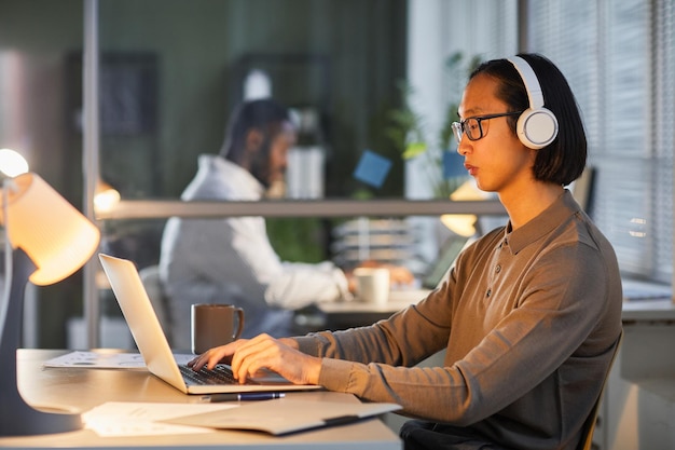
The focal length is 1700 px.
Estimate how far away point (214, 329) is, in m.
3.462
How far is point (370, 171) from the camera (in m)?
5.166
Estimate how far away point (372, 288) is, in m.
4.884
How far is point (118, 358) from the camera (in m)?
3.403
